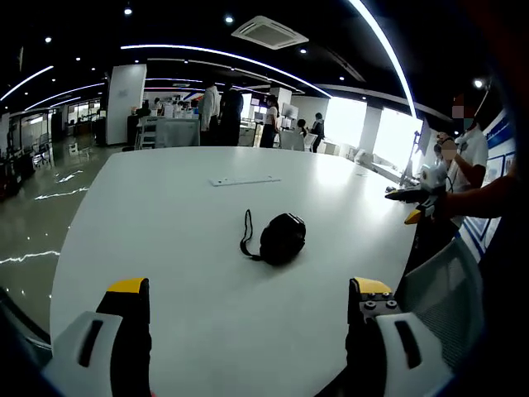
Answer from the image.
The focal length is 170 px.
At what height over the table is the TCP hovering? ~13.4 cm
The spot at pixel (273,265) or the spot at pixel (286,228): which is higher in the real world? the spot at pixel (286,228)
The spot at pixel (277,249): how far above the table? ~3.9 cm
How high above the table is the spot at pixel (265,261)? ~0.0 cm
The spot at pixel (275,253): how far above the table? ~2.9 cm
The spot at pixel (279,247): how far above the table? ~4.3 cm
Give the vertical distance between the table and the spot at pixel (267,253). ~2.3 cm
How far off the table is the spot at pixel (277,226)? ~7.3 cm
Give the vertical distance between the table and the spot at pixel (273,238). ~5.4 cm
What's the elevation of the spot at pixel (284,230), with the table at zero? ~7.1 cm
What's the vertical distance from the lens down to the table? ~23.7 cm
